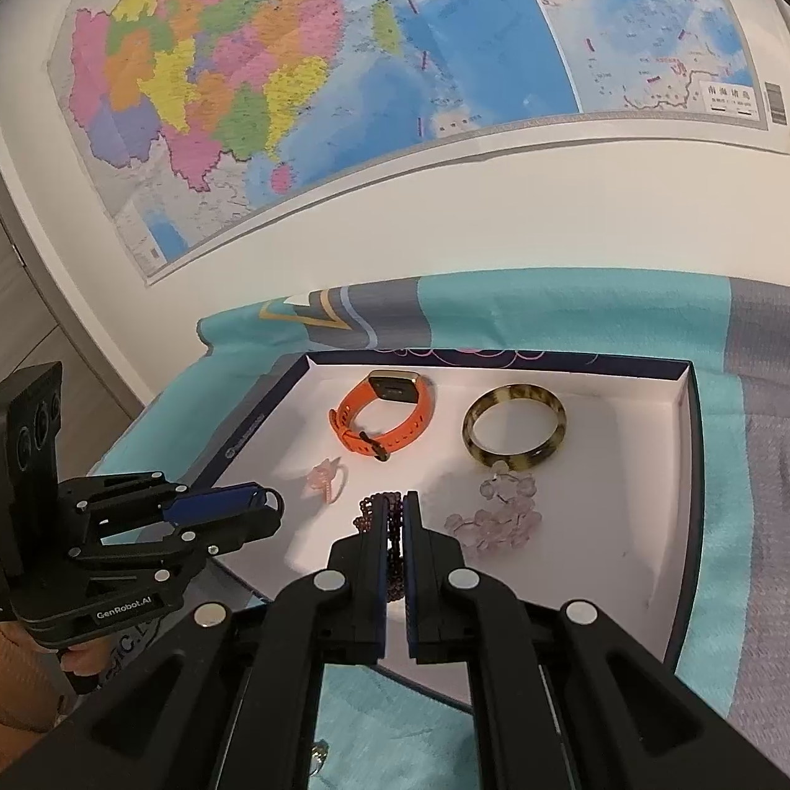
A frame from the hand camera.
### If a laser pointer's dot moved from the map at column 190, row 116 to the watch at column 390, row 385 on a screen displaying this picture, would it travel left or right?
right

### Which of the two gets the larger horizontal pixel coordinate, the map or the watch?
the watch

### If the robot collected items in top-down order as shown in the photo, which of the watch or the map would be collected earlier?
the map

